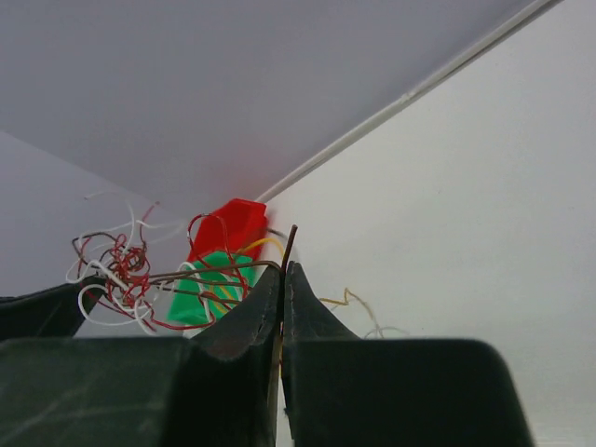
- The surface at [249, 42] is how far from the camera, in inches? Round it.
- 22 inches.
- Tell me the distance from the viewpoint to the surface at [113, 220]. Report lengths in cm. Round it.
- 83 centimetres.
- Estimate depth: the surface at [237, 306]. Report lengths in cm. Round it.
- 10 centimetres.
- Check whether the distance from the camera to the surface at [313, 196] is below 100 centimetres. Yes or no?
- Yes.
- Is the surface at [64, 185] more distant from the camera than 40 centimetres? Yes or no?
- Yes.
